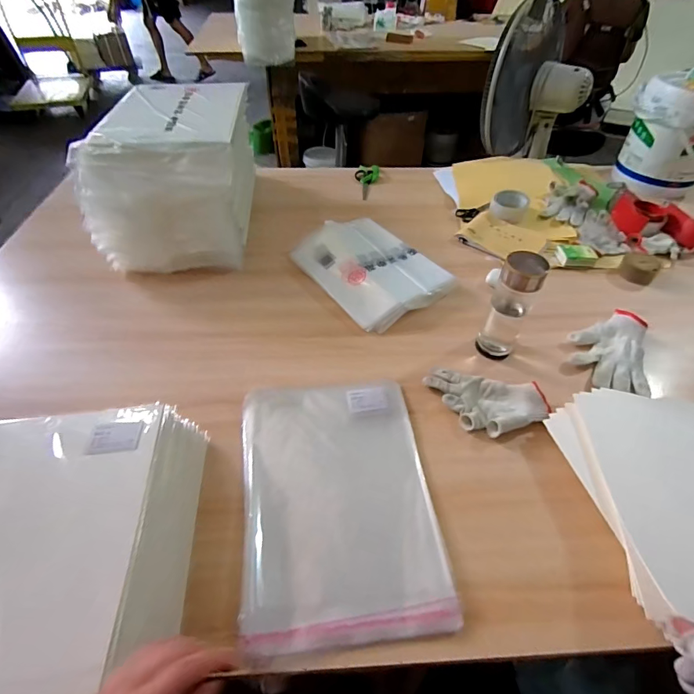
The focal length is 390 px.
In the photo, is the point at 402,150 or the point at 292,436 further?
the point at 402,150

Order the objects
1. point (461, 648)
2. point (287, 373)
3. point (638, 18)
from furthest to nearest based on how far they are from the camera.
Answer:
point (638, 18) → point (287, 373) → point (461, 648)

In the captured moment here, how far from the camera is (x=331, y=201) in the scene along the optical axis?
3.527ft

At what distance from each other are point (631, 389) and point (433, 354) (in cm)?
33.2

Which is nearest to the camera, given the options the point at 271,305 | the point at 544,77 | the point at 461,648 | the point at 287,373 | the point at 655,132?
the point at 461,648

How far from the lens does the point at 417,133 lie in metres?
2.544

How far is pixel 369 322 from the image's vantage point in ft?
2.470

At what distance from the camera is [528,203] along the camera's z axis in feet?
3.293

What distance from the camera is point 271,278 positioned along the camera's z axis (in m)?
0.850

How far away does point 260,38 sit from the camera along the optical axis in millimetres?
2048

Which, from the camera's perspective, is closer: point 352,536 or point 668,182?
point 352,536

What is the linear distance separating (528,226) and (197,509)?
938 millimetres

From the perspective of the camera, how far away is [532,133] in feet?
4.184

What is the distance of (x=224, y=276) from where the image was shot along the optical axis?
0.842 meters

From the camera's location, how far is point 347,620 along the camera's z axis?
0.442 metres

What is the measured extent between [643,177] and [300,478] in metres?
1.238

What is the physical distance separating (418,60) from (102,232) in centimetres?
223.6

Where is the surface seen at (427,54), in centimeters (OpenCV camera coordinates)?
(46.0, -166.1, 223.5)

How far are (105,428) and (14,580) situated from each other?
16.5 centimetres

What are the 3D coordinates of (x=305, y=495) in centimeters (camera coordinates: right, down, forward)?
(-5.5, 19.7, 51.9)

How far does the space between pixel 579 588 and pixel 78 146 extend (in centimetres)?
99.0

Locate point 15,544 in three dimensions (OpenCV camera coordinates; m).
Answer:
(-0.337, 0.200, 0.400)

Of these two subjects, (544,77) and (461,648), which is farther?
(544,77)
